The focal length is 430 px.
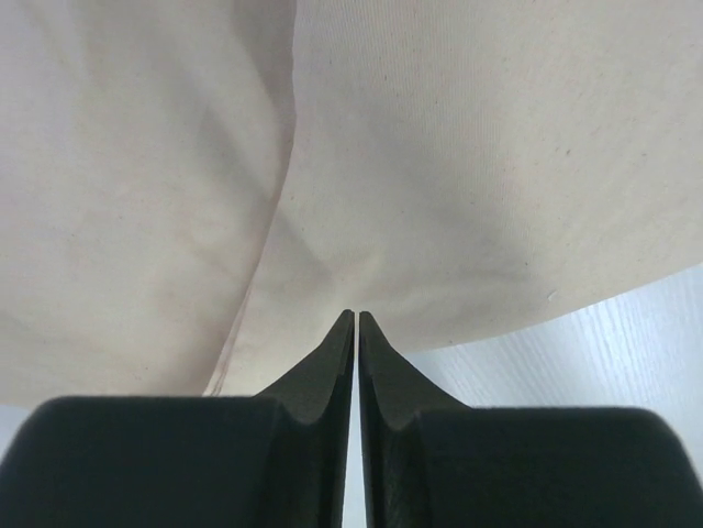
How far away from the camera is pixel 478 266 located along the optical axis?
0.624ft

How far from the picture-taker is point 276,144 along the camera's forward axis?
16.7cm

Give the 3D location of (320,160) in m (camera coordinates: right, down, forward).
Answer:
(-0.015, -0.042, 0.170)

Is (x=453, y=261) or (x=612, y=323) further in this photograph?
(x=612, y=323)

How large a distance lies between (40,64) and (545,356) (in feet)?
0.834

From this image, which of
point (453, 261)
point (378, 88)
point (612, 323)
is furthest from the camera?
point (612, 323)

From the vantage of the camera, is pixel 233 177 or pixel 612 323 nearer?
pixel 233 177

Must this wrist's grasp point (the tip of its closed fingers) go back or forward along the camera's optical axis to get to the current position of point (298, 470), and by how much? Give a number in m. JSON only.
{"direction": "back", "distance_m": 0.106}

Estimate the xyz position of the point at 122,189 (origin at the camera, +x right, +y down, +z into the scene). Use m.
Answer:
(-0.096, -0.031, 0.173)

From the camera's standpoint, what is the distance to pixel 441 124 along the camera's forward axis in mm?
164

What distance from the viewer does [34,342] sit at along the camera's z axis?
0.207 meters

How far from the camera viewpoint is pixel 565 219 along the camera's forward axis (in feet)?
0.604

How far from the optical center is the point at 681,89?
0.530 ft

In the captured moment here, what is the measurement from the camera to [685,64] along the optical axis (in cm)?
15.7

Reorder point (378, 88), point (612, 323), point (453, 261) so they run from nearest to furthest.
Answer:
point (378, 88), point (453, 261), point (612, 323)

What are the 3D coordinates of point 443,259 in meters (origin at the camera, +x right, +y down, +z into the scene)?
(0.037, -0.004, 0.189)

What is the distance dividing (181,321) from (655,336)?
0.791 feet

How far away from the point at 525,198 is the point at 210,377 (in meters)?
0.175

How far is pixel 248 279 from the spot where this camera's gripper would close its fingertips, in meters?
0.069

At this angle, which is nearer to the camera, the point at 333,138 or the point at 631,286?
the point at 333,138

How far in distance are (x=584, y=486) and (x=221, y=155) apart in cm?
16.6

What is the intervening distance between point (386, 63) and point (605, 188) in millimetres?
106

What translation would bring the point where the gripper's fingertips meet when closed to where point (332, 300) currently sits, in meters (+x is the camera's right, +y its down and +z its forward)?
(-0.011, -0.005, 0.052)

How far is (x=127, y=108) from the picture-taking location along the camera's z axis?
15.8 cm

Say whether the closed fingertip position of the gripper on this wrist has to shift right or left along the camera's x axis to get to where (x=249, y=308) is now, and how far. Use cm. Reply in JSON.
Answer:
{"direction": "left", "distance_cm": 5.0}

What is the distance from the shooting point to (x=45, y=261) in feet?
0.612

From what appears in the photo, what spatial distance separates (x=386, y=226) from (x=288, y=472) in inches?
5.92
